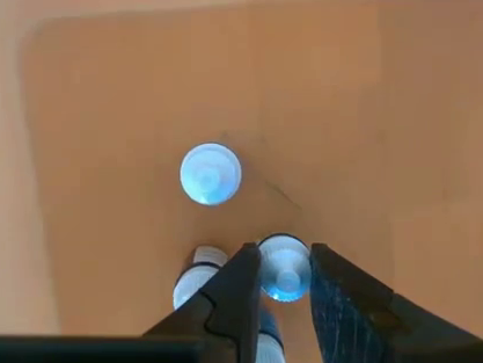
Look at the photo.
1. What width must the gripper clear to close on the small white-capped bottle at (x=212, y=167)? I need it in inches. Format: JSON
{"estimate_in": 0.7}
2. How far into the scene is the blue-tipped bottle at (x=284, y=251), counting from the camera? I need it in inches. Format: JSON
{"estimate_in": 4.2}
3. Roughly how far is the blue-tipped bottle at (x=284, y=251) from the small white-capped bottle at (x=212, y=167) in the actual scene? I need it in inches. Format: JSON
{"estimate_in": 1.2}
